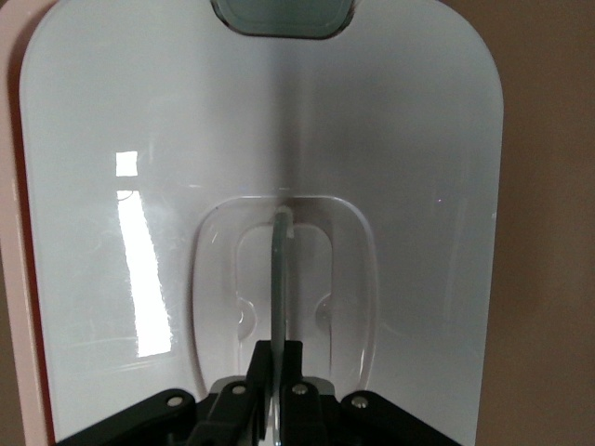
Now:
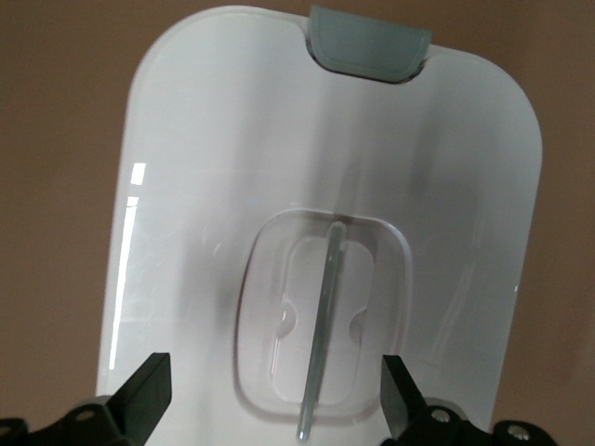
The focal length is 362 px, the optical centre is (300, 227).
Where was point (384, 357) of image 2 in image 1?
on the gripper
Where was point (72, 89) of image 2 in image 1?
out of view
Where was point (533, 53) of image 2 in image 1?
out of view
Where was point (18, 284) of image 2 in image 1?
out of view
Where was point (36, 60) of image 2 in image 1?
out of view
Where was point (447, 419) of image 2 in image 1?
on the gripper
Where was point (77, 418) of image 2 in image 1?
on the gripper
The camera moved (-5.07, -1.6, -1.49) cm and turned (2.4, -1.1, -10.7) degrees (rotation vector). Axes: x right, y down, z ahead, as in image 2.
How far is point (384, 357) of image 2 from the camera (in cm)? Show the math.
In image 1: it moves with the camera, so can't triangulate
Depth ≈ 14.7 cm
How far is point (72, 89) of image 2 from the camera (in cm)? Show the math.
In image 1: out of view, so can't triangulate
Depth ≈ 31.6 cm
